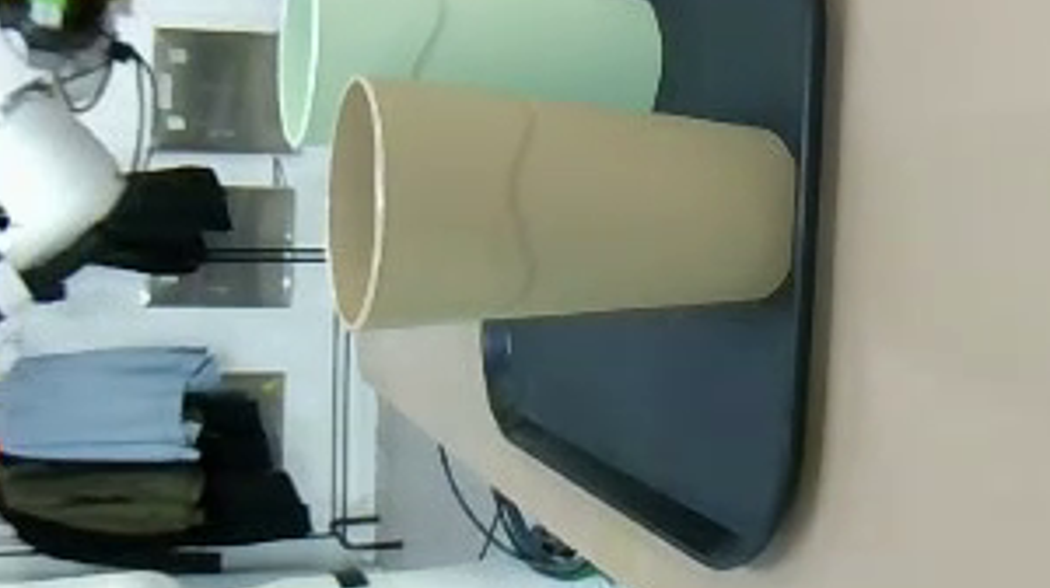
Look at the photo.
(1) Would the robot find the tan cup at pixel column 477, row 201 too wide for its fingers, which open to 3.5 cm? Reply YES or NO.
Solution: YES
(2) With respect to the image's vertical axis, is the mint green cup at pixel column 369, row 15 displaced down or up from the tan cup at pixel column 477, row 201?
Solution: Up
